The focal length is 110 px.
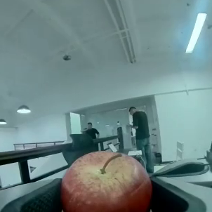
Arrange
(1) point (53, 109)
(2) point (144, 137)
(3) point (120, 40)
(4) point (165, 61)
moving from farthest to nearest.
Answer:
(1) point (53, 109)
(4) point (165, 61)
(3) point (120, 40)
(2) point (144, 137)

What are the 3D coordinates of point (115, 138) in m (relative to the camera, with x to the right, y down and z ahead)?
(0.244, 0.826, 2.594)

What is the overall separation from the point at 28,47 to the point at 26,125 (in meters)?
4.26

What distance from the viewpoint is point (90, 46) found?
2926mm

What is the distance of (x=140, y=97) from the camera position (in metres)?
3.35

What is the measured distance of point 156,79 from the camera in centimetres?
318.1

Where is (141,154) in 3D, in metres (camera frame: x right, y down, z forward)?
(0.499, 0.664, 1.321)

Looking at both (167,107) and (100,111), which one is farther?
(100,111)

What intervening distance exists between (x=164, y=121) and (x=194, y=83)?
159.0 cm

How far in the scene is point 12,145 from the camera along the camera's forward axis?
4479mm

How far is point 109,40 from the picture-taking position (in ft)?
9.19

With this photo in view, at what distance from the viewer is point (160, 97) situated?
307.7cm

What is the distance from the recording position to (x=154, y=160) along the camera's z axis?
284.6 cm

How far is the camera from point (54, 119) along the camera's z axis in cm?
438.6

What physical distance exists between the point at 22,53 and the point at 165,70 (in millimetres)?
4259

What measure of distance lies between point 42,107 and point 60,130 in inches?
52.27

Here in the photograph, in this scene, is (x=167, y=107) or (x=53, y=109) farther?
(x=53, y=109)

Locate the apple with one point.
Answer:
[106, 194]
